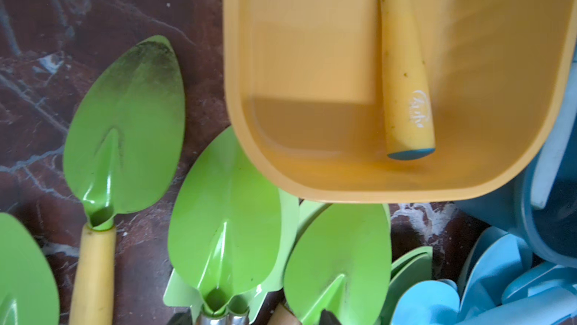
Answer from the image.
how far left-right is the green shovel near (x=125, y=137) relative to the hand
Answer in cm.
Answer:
Maybe 7.2 centimetres left.
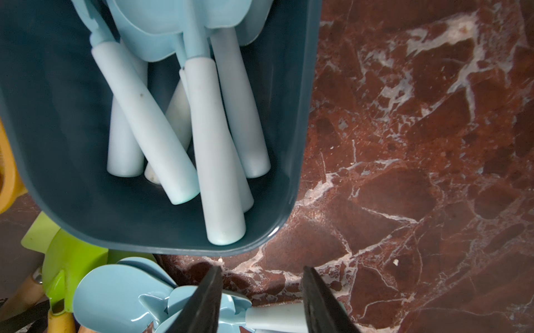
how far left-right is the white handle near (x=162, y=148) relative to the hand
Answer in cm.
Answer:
Maybe 6.7 centimetres left.
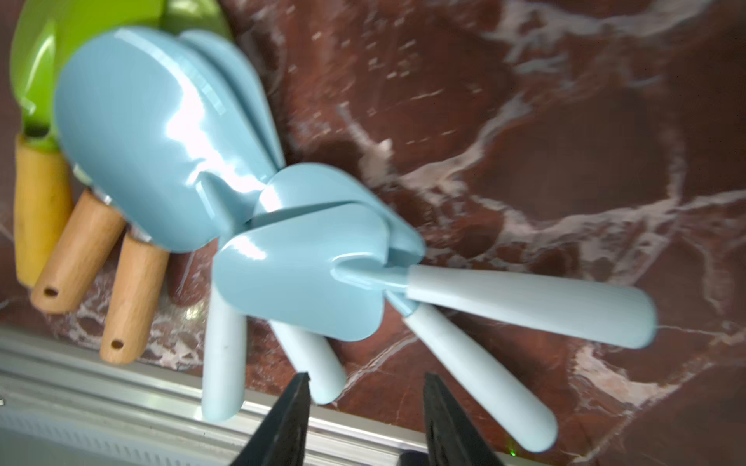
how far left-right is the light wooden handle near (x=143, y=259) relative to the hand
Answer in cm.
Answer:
Maybe 12.9 centimetres left.
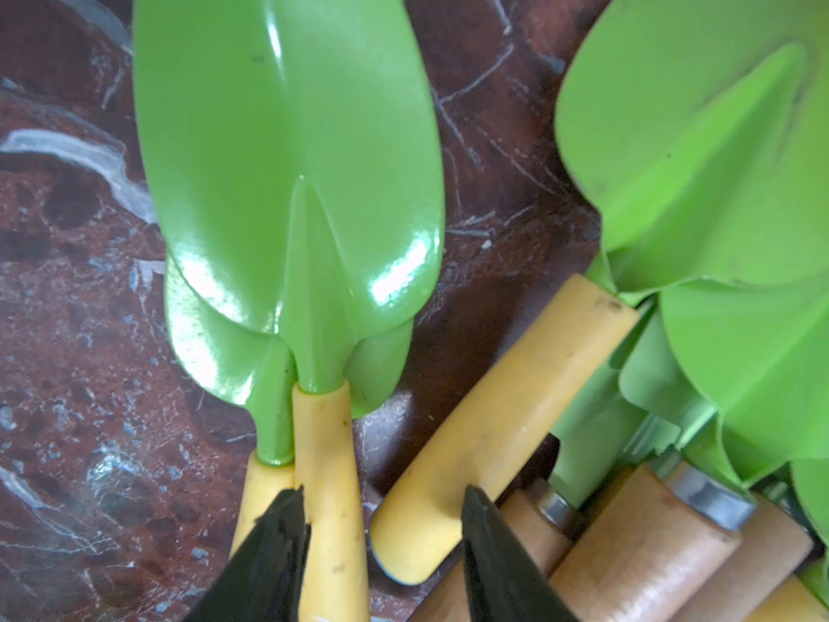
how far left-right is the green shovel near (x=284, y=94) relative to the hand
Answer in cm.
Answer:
Maybe 2.2 centimetres left.
